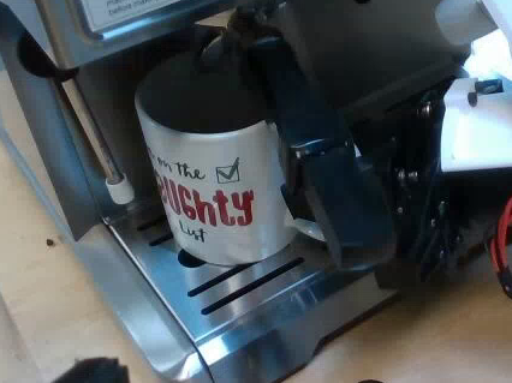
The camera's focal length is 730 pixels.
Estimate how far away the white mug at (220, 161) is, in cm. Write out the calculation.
Real size ≈ 11.5 cm
Edge pixels: (189, 51), (249, 262)
Size in the image = sqrt((249 - 189)^2 + (262 - 51)^2) = 219 px
Depth = focal length * real size / size in the image = 730 * 11.5 / 219 = 38.3 cm
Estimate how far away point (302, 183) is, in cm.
26.3
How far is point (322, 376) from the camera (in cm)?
42.3
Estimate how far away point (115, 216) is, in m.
0.434
